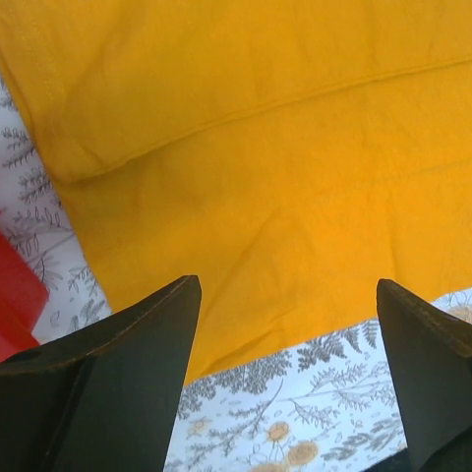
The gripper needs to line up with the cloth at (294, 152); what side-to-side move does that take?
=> right: 0.3 centimetres
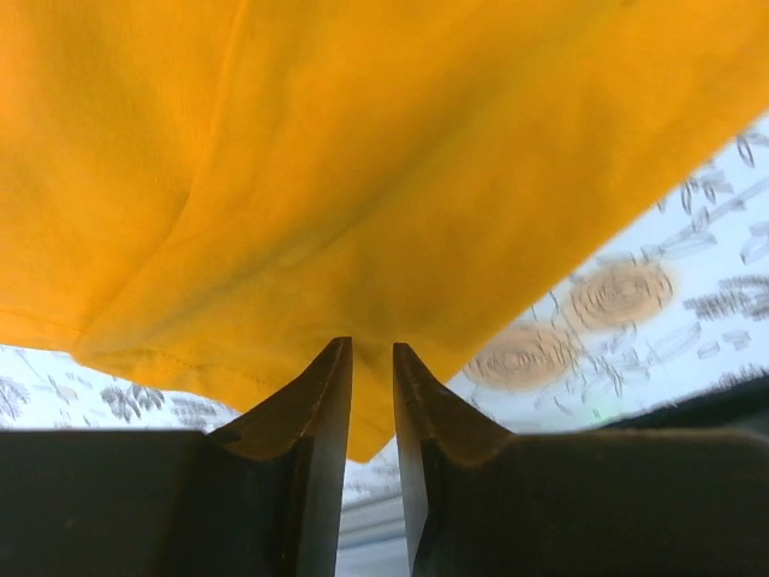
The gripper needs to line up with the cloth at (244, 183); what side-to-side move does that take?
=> left: 3.4 centimetres
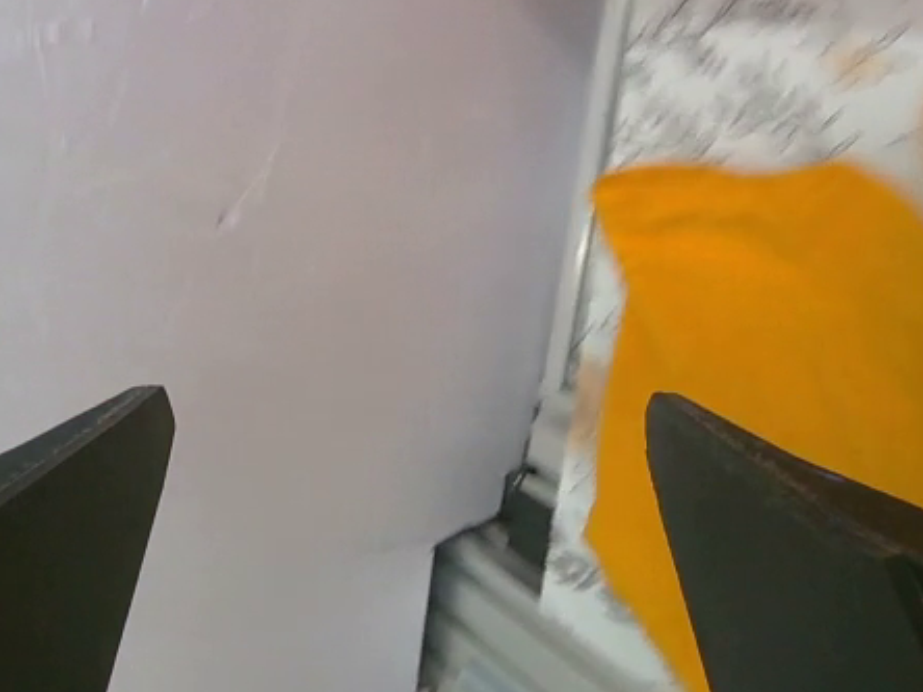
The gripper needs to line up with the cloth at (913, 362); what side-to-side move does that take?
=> right: 13.1 centimetres
